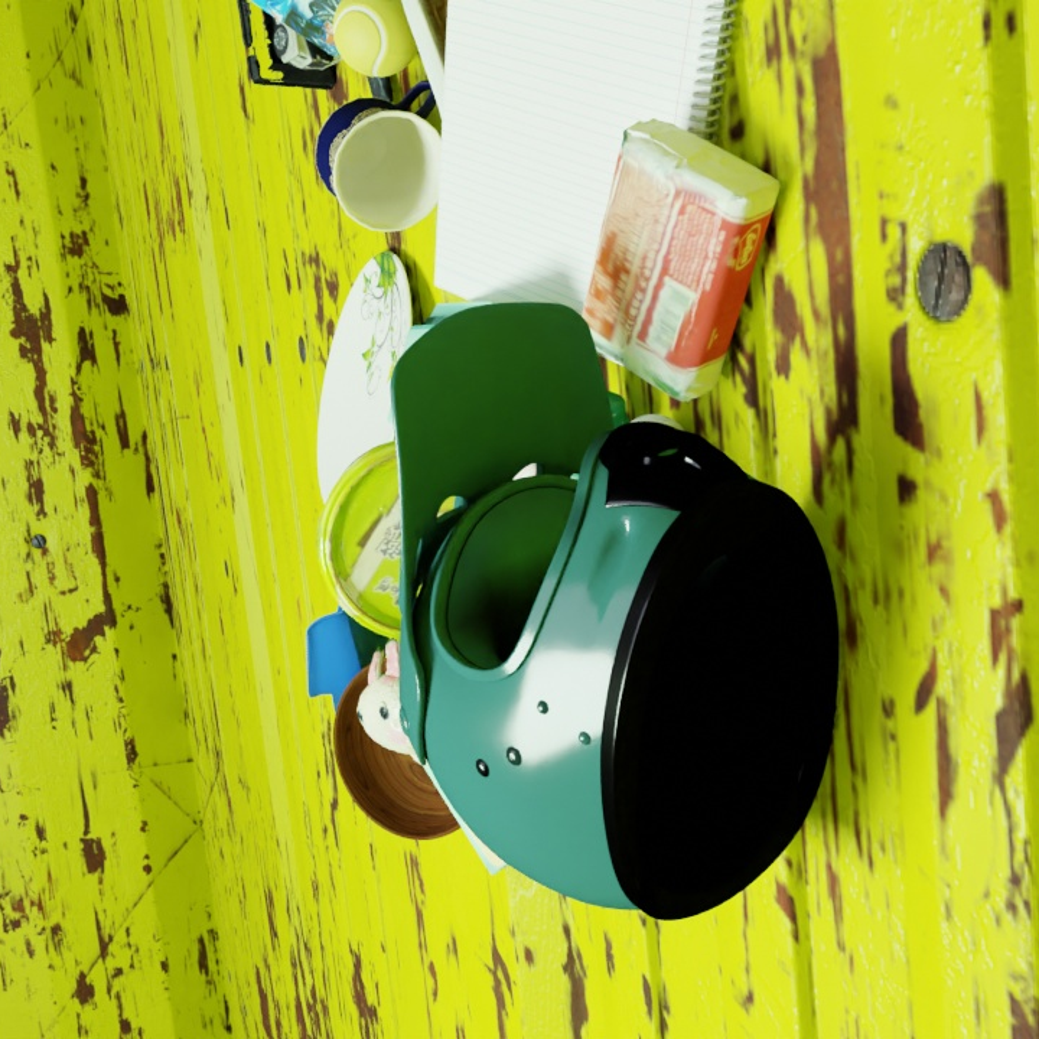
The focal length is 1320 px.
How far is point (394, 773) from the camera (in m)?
1.039
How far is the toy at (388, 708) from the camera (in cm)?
92.7
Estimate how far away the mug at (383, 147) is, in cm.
98.3
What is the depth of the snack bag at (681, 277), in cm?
63.4
